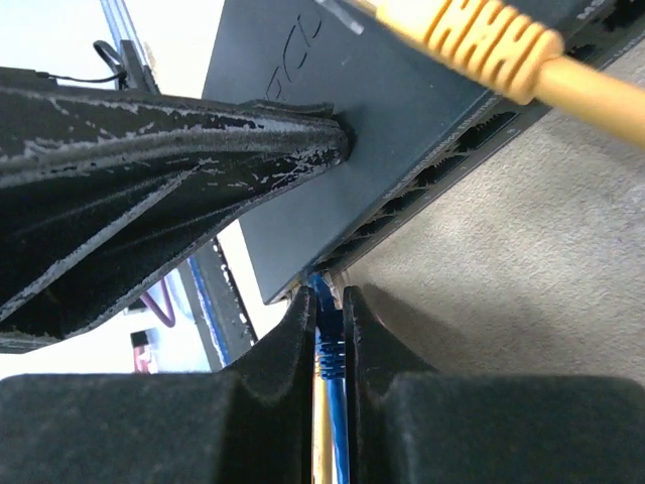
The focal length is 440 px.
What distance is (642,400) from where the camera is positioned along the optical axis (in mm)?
33

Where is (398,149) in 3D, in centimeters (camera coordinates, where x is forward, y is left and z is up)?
(9.0, -1.6, 1.9)

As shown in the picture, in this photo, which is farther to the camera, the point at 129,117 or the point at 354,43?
the point at 354,43

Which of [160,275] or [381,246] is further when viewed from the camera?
[381,246]

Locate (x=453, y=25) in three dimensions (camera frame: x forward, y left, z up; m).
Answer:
(0.063, -0.019, 0.032)

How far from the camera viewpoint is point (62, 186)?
7.5cm

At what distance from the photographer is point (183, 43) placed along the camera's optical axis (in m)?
0.301

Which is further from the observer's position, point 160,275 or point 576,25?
point 160,275

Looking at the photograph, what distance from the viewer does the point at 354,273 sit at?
158mm

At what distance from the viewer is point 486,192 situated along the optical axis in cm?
10.1

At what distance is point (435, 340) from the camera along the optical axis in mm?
125

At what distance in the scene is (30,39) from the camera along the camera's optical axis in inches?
23.64

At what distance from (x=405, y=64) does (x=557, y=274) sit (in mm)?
53

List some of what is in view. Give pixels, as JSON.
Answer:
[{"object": "blue plug", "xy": [329, 343]}]

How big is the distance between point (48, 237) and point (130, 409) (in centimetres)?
6.6

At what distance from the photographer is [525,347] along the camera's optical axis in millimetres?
98

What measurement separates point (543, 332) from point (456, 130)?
0.049 meters
